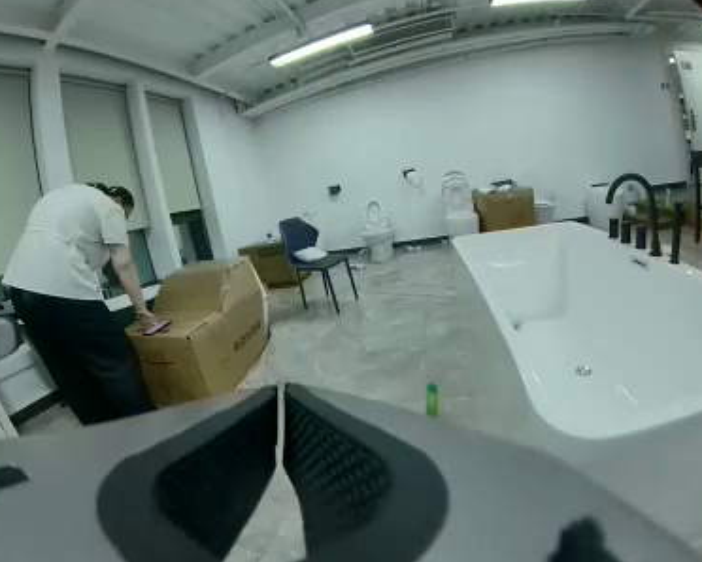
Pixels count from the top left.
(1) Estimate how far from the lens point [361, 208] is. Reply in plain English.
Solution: The depth of point [361, 208] is 4.42 metres.
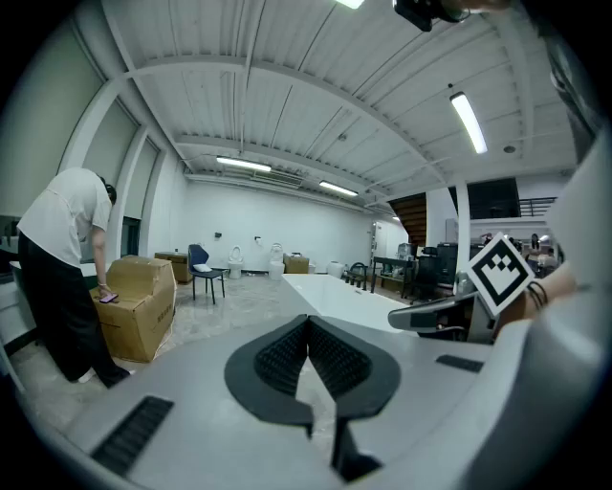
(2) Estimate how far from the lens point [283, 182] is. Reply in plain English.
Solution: The depth of point [283, 182] is 3.86 metres.
